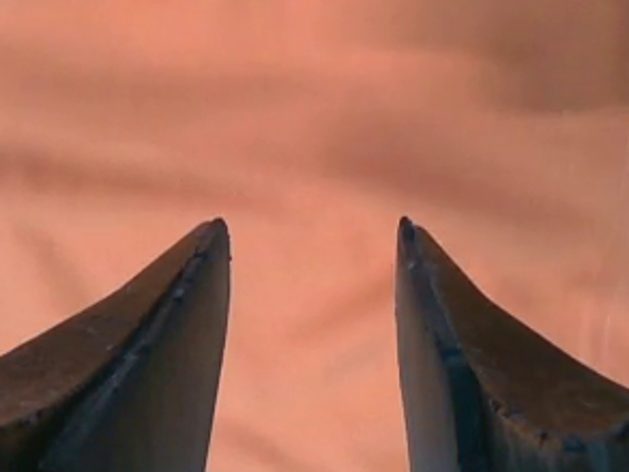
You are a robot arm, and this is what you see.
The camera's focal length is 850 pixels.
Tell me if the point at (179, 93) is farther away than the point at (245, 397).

No.

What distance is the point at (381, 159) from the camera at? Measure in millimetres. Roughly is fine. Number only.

199

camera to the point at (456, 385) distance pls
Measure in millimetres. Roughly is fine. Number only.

82

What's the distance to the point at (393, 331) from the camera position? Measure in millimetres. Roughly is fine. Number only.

236

